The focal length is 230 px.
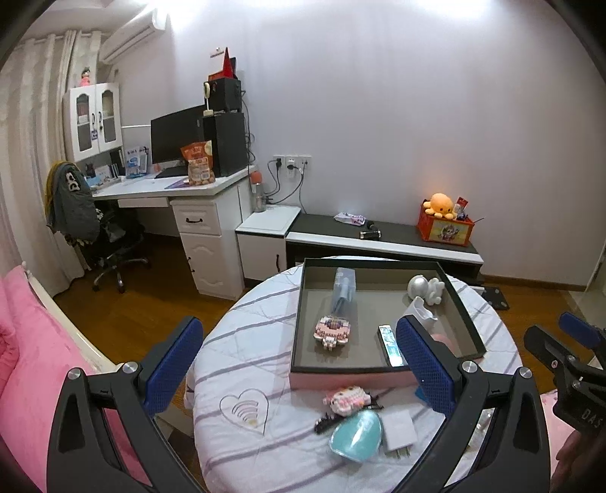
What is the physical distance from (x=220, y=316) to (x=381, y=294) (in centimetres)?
111.9

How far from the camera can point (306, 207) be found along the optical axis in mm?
1558

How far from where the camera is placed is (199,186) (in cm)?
107.4

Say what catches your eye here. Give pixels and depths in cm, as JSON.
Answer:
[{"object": "teal round case", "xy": [356, 436], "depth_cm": 18.9}, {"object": "white desk", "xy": [182, 197], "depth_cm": 111.5}, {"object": "tablecloth", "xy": [246, 360], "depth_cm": 30.9}, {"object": "pink block toy", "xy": [347, 400], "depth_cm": 22.0}, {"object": "office chair", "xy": [110, 242], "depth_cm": 132.2}]

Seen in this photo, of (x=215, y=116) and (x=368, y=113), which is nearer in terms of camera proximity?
(x=215, y=116)

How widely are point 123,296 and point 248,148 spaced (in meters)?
1.42

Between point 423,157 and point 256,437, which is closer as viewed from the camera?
point 256,437

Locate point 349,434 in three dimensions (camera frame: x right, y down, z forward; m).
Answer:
(0.057, 0.203, 0.192)

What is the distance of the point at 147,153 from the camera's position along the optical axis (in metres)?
1.62

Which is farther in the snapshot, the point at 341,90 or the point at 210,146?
the point at 341,90

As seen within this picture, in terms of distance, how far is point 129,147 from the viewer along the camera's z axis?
164.0 cm

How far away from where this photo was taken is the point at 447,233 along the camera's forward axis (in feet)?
3.85

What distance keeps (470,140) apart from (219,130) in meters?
1.51

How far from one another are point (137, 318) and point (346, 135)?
175.8cm

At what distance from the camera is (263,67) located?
112.7 centimetres

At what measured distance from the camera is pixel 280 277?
0.49 m

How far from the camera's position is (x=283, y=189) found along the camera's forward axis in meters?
1.52

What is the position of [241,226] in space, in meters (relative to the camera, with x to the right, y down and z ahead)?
(-0.330, -0.137, 1.344)
